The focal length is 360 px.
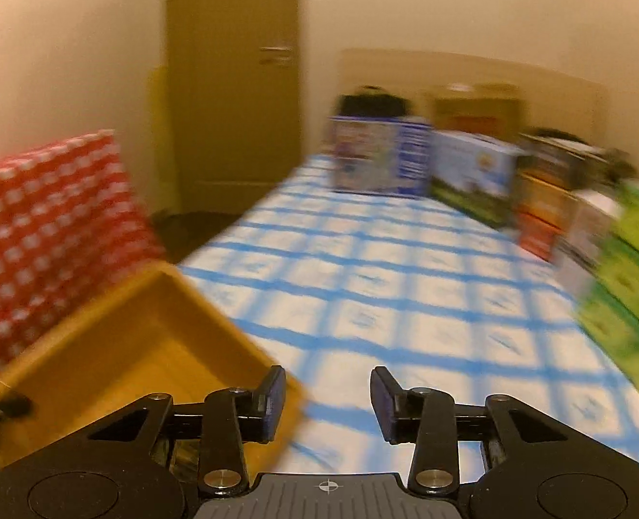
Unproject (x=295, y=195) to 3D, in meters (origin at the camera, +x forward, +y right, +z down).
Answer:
(1.055, -0.072, -0.190)

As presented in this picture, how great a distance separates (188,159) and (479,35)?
6.172 ft

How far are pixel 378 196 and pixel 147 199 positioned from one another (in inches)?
67.27

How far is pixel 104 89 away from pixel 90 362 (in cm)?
192.0

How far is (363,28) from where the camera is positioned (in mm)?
1572

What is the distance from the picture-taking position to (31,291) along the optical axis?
1.922ft

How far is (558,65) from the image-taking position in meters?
1.316

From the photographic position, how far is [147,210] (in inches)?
84.41

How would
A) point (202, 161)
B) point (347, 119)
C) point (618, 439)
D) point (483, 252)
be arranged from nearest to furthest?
point (618, 439)
point (483, 252)
point (347, 119)
point (202, 161)

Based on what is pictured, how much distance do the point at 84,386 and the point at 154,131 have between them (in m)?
2.210

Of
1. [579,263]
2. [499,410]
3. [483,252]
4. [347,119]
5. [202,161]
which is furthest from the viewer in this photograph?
[202,161]

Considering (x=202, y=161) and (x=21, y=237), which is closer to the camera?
(x=21, y=237)

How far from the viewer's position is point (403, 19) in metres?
1.487

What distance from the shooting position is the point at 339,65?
170.2cm

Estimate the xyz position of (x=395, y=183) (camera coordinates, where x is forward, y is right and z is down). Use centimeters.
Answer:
(102.4, 22.1, -22.4)

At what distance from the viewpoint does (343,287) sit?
604mm

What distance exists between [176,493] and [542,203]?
829 millimetres

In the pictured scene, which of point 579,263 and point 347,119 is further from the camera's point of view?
point 347,119

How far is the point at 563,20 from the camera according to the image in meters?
1.188

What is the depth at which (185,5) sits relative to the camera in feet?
5.673

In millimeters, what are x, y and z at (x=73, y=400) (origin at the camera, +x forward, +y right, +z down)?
(271, -242, 132)

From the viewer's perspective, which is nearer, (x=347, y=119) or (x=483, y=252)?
(x=483, y=252)

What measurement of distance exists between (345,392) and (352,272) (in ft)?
0.927
